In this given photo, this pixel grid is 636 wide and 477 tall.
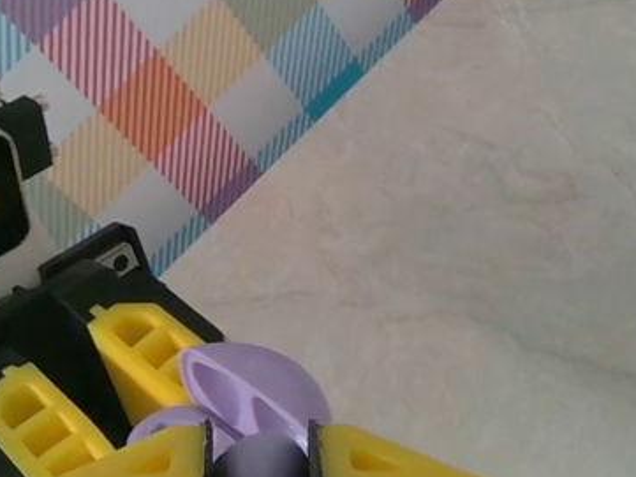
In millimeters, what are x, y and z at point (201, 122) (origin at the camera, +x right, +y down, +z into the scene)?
(-130, -129, 757)

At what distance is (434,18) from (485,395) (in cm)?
45.7

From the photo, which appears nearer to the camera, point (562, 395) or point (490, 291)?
point (562, 395)

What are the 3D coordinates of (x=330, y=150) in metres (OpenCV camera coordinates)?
(0.012, -0.091, 0.713)

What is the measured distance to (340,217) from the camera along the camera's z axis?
2.099 feet

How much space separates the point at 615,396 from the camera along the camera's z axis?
0.42 meters

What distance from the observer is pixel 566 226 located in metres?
0.51

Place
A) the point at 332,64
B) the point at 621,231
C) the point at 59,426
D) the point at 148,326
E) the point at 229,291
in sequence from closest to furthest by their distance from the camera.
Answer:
the point at 59,426 < the point at 148,326 < the point at 621,231 < the point at 229,291 < the point at 332,64

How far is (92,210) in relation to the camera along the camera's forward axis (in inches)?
28.81

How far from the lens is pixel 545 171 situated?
546mm

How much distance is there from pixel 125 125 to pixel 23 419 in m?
0.58

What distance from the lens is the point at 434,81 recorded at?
68.9 cm

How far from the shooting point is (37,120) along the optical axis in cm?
18.5

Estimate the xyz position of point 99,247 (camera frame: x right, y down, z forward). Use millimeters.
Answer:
(-73, 3, 228)

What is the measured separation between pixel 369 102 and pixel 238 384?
0.60 m

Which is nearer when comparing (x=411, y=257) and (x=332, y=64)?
(x=411, y=257)

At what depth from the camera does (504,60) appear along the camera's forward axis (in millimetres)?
654

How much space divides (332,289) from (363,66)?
0.36 meters

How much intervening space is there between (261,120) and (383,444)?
73.3 cm

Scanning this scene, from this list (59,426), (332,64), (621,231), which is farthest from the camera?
(332,64)

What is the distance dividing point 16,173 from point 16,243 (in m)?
0.02

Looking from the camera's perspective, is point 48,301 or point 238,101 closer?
point 48,301

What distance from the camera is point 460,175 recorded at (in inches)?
23.30
